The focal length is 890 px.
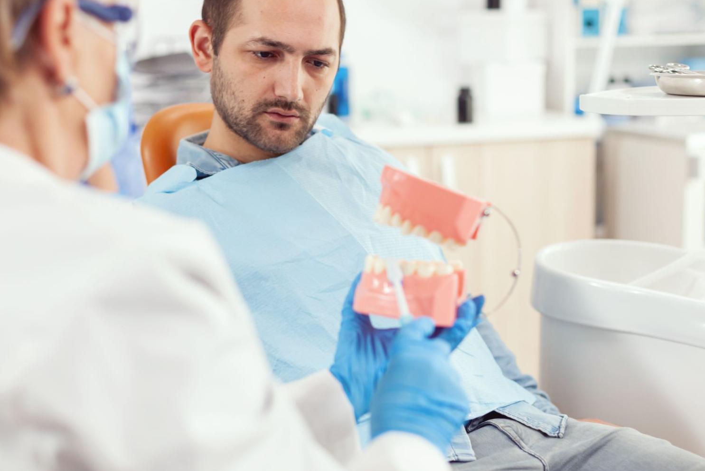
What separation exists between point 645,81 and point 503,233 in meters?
0.98

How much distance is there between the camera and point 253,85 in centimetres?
158

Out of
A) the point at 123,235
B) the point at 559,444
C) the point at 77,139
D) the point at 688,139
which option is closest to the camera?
the point at 123,235

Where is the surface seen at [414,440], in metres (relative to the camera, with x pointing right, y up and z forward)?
(0.06, -0.20, 0.87)

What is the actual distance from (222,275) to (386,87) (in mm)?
2681

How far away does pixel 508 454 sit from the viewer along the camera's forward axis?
4.36 feet

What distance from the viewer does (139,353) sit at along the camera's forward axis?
0.69 m

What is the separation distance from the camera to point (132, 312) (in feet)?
2.27

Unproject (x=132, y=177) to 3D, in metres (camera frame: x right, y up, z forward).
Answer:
(-0.64, 0.17, 2.58)

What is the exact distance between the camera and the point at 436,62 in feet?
11.2

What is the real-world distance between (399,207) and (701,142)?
1.95m

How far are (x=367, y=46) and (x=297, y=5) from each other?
1771 millimetres

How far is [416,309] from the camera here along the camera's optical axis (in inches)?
42.0

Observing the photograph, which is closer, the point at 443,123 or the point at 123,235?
the point at 123,235

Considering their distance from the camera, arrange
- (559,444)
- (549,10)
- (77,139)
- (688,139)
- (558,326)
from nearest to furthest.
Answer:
(77,139) → (559,444) → (558,326) → (688,139) → (549,10)

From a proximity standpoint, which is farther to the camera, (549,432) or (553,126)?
(553,126)

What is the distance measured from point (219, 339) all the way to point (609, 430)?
0.87 m

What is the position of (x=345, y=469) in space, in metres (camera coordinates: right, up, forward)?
(-0.01, -0.25, 0.96)

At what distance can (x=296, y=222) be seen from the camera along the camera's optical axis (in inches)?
61.3

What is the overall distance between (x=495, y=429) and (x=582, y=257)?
557mm

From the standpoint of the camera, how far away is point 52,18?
2.52ft

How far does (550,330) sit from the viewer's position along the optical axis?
5.60 ft
